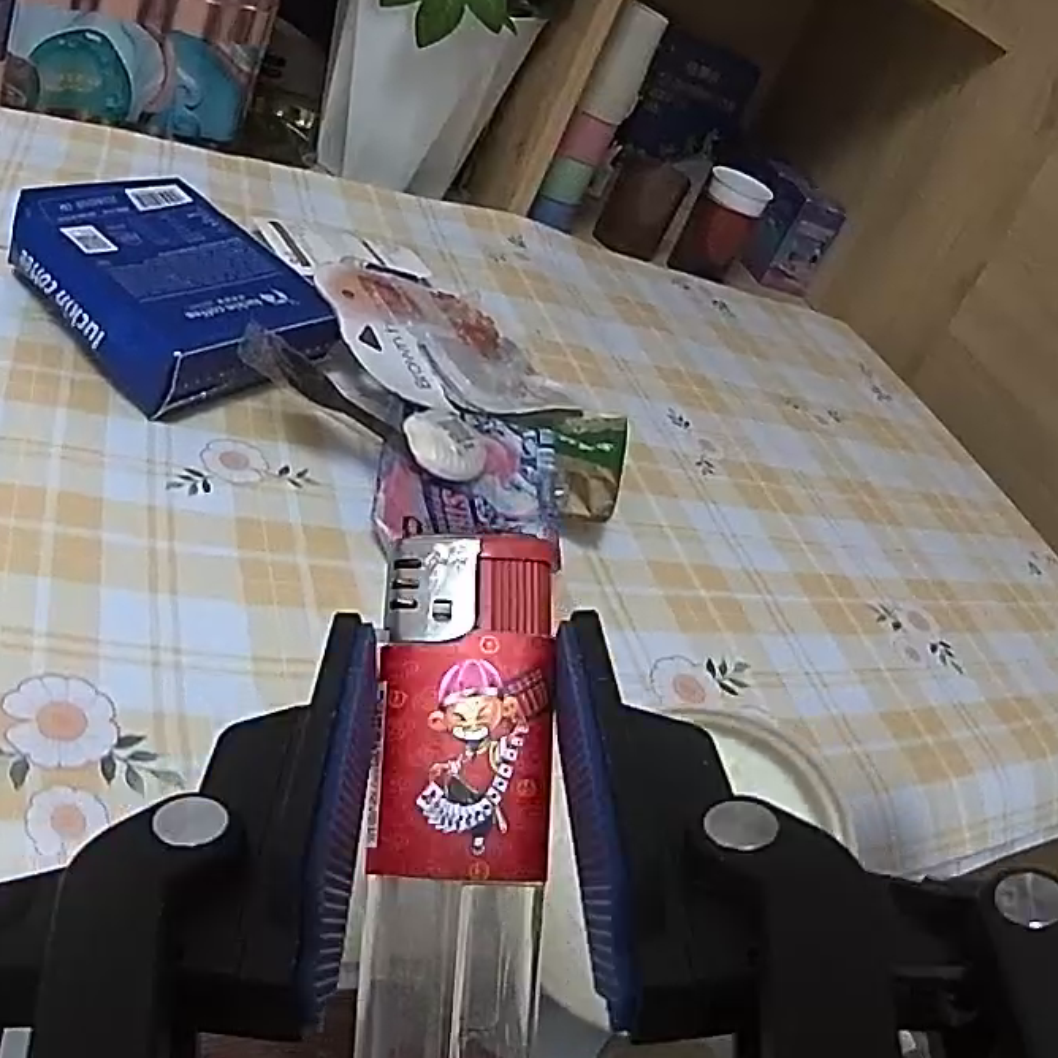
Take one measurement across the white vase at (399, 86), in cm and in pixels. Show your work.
Actual span ≈ 14.1 cm
Edges: (330, 67), (492, 113)
Span in the image = √((492 − 330)² + (113 − 67)²) = 168 px
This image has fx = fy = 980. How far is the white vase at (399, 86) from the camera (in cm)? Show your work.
Distance from the camera = focal length × actual span / span in the image = 980 × 14.1 / 168 = 82.2 cm
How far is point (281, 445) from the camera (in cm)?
45.5
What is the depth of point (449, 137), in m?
0.805
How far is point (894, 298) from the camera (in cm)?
97.2
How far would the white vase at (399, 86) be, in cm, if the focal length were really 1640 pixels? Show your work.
Distance from the camera = focal length × actual span / span in the image = 1640 × 14.1 / 168 = 137.6 cm
